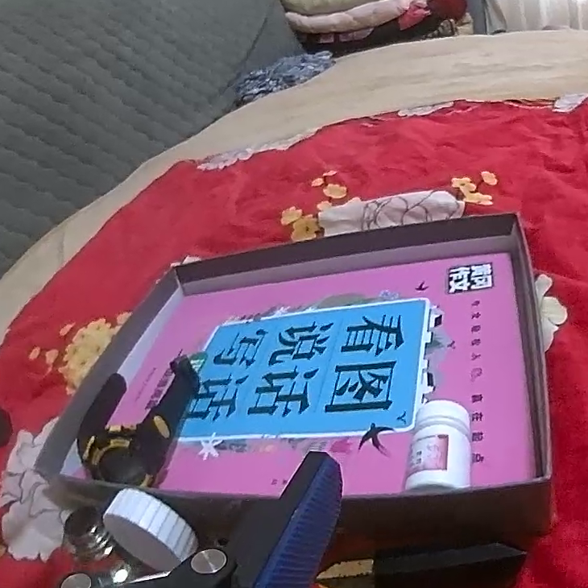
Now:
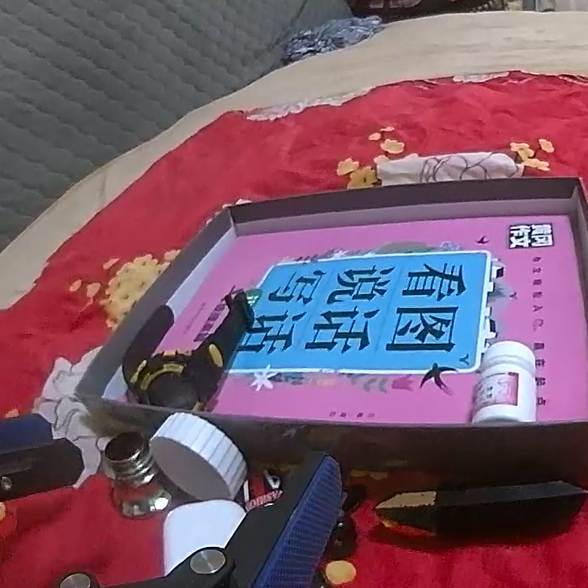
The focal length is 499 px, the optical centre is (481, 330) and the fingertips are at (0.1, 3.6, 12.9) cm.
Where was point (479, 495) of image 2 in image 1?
[417, 561]
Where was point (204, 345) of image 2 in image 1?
[150, 417]
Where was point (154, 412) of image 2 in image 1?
[106, 488]
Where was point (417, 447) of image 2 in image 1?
[354, 515]
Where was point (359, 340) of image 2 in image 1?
[299, 402]
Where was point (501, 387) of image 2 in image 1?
[430, 451]
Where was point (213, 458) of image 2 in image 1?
[160, 534]
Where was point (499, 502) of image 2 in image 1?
[437, 568]
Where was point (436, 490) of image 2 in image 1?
[373, 559]
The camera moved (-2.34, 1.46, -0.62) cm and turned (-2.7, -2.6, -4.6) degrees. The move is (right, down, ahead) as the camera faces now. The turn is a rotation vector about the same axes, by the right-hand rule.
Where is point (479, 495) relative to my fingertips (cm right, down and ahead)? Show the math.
In image 1: (417, 561)
Lens distortion: too large to triangulate
Depth by eye ~ 19.1 cm
Right of the camera ~ -0.1 cm
Down from the camera ~ 6.6 cm
Offset = (right, down, depth) - fingertips = (-0.1, 6.6, 19.1) - (0.1, 3.6, 12.9) = (-0.2, 3.0, 6.2) cm
Between the fingers? no
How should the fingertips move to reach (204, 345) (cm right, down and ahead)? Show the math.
In image 1: (150, 417)
Lens distortion: too large to triangulate
Depth by eye ~ 24.5 cm
Right of the camera ~ -15.3 cm
Down from the camera ~ 0.9 cm
Offset = (right, down, depth) - fingertips = (-15.3, 0.9, 24.5) - (0.1, 3.6, 12.9) = (-15.4, -2.7, 11.6) cm
Between the fingers? no
